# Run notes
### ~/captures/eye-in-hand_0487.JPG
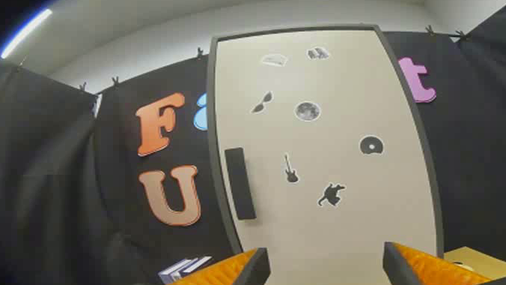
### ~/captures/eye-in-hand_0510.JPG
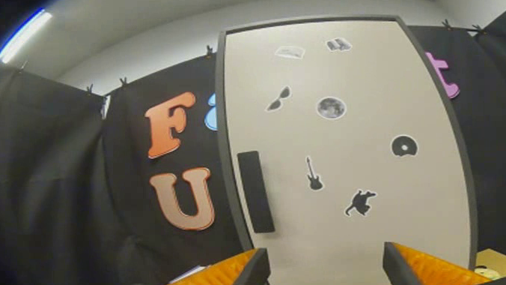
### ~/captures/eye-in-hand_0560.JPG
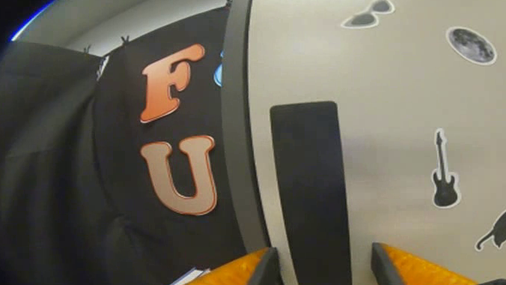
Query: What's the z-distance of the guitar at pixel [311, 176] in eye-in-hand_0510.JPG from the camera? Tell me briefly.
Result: It's roughly 14.5 inches from the lens.
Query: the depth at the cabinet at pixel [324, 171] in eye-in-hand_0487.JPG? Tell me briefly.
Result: 16.7 inches.
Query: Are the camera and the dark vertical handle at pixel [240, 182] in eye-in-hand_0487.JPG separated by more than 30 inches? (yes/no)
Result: No.
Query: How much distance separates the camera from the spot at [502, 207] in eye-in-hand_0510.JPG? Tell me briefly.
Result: I'd say 20.6 inches.
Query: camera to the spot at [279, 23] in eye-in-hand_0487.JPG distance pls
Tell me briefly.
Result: About 70.4 inches.
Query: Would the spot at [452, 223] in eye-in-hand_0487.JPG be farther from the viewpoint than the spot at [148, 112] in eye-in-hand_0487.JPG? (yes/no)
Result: No.
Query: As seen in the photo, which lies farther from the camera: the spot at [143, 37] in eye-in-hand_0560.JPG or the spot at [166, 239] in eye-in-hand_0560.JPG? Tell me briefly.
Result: the spot at [143, 37] in eye-in-hand_0560.JPG
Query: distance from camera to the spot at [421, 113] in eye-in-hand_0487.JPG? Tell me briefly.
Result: 31.5 inches.
